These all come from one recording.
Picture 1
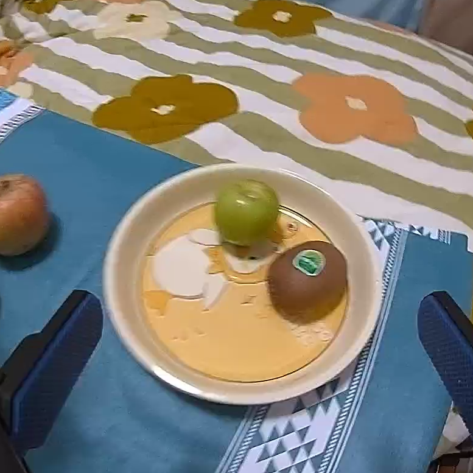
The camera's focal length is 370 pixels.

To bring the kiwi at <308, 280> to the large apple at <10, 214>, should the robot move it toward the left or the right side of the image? left
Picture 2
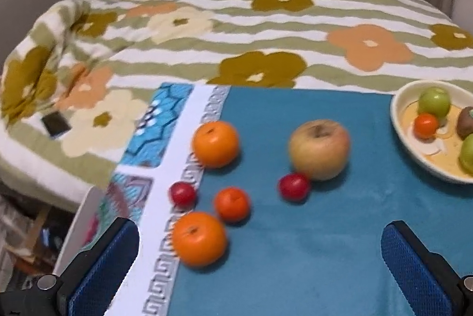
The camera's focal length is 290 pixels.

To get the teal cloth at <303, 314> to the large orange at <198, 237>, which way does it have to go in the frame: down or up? up
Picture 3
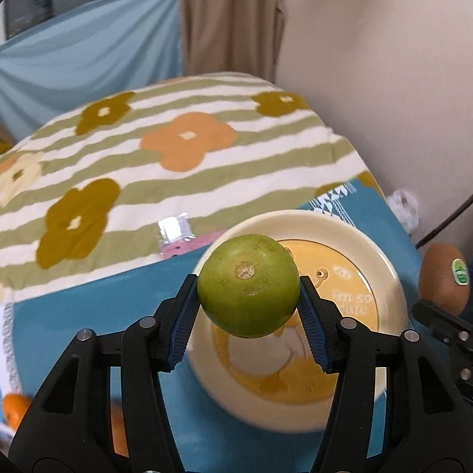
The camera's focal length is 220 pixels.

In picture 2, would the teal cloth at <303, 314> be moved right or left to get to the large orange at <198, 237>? left
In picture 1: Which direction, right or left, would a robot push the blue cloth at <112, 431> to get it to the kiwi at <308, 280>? right
